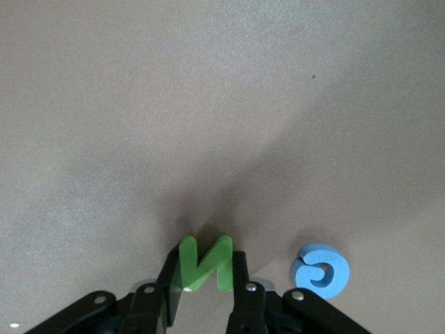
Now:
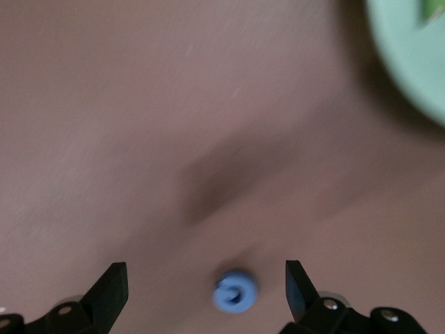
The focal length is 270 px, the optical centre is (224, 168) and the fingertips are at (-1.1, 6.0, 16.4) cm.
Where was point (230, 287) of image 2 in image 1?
[316, 263]
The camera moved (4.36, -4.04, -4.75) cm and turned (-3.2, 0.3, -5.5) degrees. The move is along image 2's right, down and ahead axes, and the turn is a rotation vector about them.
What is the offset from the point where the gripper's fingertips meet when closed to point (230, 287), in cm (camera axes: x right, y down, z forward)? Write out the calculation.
Same point in image 1: (316, 263)
Lens distortion: small
Corrected for the turn = (316, 263) rotated by (3.2, -0.3, 5.5) degrees = (304, 254)
Disparity in x = 304 - 230 = 74 px
Pixels from centre = 304 - 224 = 80 px
Depth = (focal length * move right - pixels from centre * move ahead) / disparity = (270 * 4.36 - 80 * (-4.75)) / 74 = (1177.2 - (-380)) / 74 = 1557.2 / 74 = 21.0 cm
Right of the camera = (x - centre x) * depth / focal length = (230 - 224) * 21.0 / 270 = 0.5 cm
Down from the camera = (y - centre y) * depth / focal length = (287 - 168) * 21.0 / 270 = 9.3 cm
Offset = (right, down, depth) - fingertips = (0.5, 9.3, 21.0) - (-1.1, 6.0, 16.4) = (1.6, 3.3, 4.6) cm
Would the fingertips close on that exact spot? no
